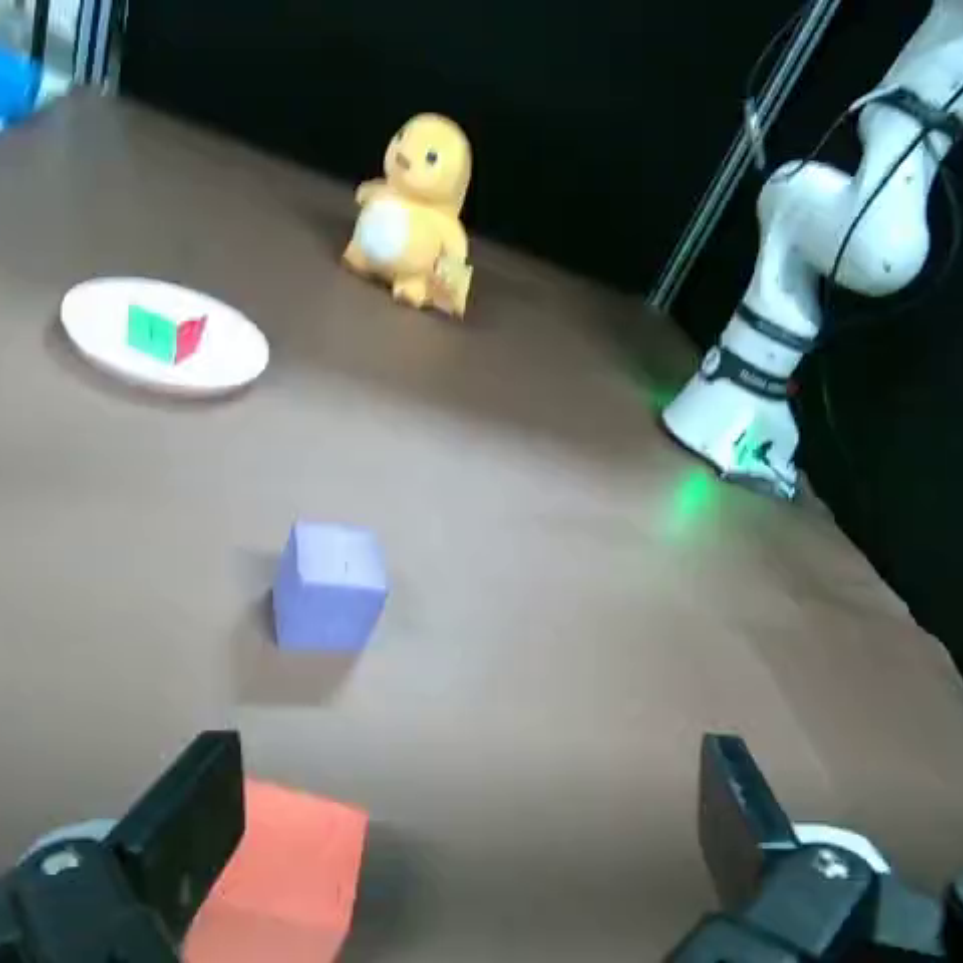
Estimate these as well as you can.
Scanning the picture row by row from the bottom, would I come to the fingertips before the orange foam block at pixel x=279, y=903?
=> No.
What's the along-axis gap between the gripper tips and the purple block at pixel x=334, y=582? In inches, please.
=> ~13.3 inches.
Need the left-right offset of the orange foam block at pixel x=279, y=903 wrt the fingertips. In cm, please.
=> Left by 9.6 centimetres.
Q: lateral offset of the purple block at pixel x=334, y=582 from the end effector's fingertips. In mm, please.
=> Left by 115 millimetres.
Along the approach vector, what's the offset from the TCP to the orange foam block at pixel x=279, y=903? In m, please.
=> ~0.156 metres.
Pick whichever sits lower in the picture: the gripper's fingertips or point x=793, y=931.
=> Point x=793, y=931.
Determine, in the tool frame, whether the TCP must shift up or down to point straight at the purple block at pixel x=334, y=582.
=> Down.
